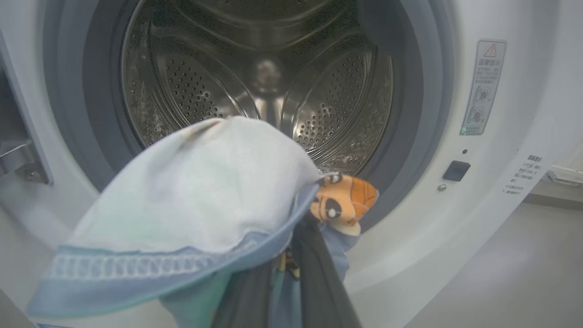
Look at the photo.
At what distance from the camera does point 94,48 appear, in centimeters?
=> 14.5 cm
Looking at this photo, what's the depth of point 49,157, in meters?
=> 0.160 m
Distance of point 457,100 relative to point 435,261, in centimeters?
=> 19.2 cm
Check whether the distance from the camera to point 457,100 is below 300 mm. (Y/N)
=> Y
